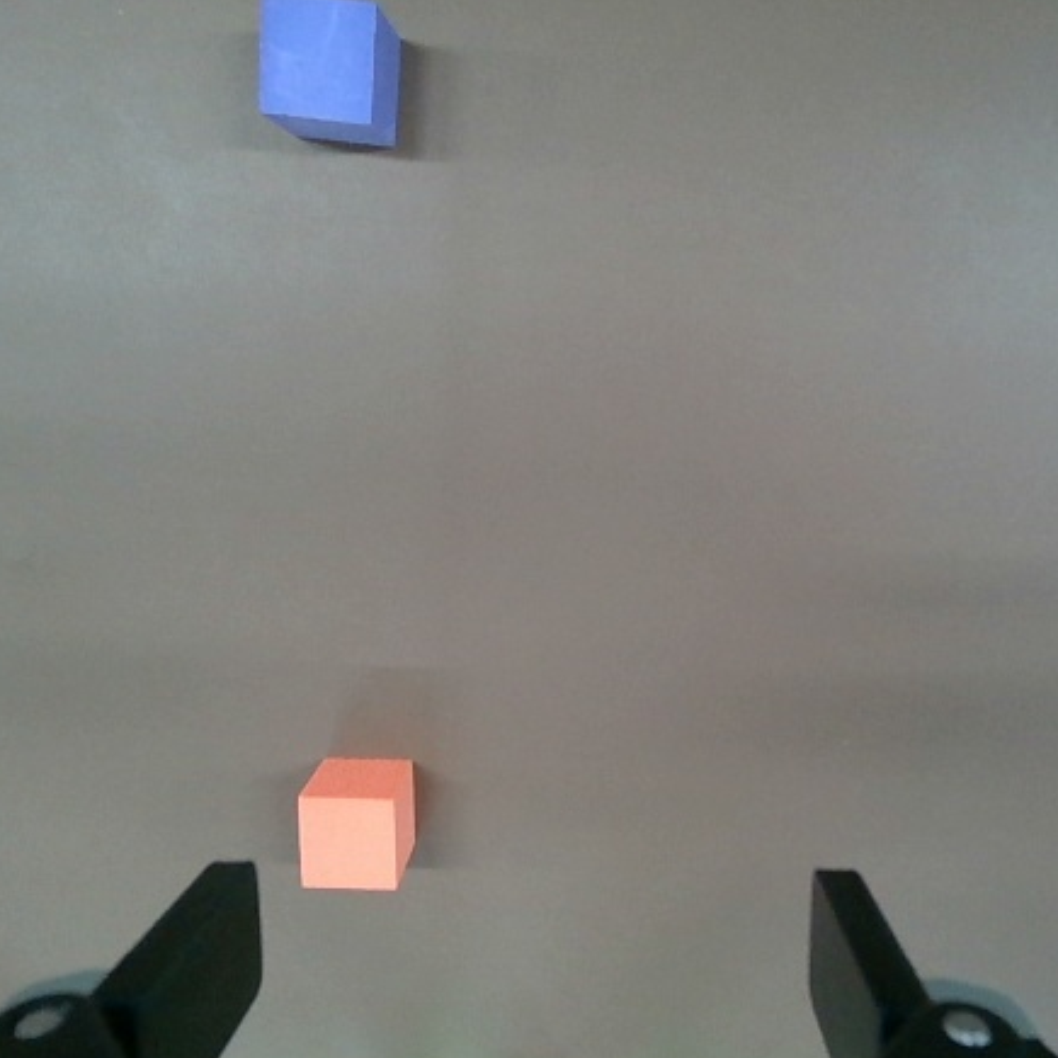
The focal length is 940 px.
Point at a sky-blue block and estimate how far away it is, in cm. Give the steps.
Location: (326, 49)
Edge pixels: (261, 64), (399, 73)
Apparent size = sqrt((399 - 261)**2 + (73 - 64)**2) = 138 px
Physical size ~ 7.3 cm
Depth = focal length * physical size / apparent size = 940 * 7.3 / 138 = 49.7 cm
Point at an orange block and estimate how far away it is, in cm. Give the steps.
Location: (353, 801)
Edge pixels: (356, 760), (356, 886)
Apparent size = 886 - 760 = 126 px
Physical size ~ 8.0 cm
Depth = focal length * physical size / apparent size = 940 * 8.0 / 126 = 59.7 cm
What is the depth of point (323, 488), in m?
0.595
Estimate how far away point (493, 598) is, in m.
0.611
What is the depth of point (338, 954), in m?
0.668
